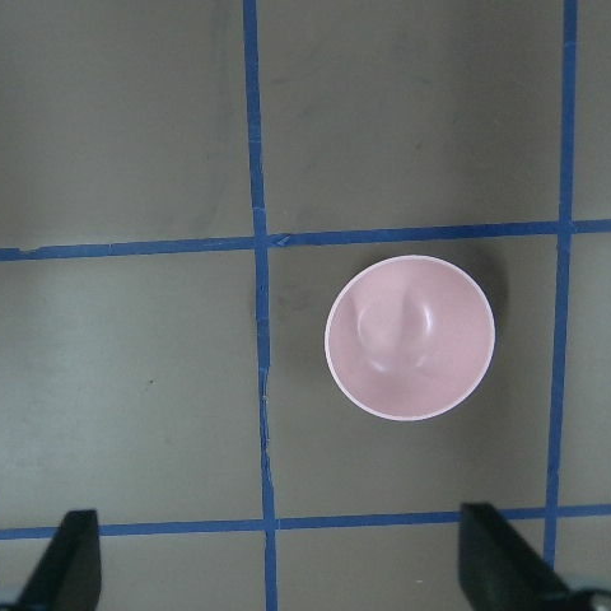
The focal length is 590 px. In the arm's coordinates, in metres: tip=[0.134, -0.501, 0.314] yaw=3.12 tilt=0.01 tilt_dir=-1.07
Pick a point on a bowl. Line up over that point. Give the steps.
Bowl: at (410, 339)
Spot straight below the gripper: (252, 343)
Offset right in the picture: about 0.124 m
Offset up in the picture: about 0.001 m
Picture right, in the arm's axes = (cos(yaw), sin(yaw)) = (cos(3.12), sin(3.12)) = (-1.000, 0.022)
Picture up, in the arm's axes = (-sin(yaw), cos(yaw)) = (-0.022, -1.000)
Move = offset right * picture right + offset up * picture up = 0.124 * (-1.000, 0.022) + 0.001 * (-0.022, -1.000) = (-0.124, 0.002) m
Goal = tip + move = (0.134, -0.501) + (-0.124, 0.002) = (0.010, -0.499) m
Distance to move = sqrt((-0.124)^2 + 0.002^2) = 0.124 m
Lined up already (within 0.02 m)? 0.124 >= 0.02, so no
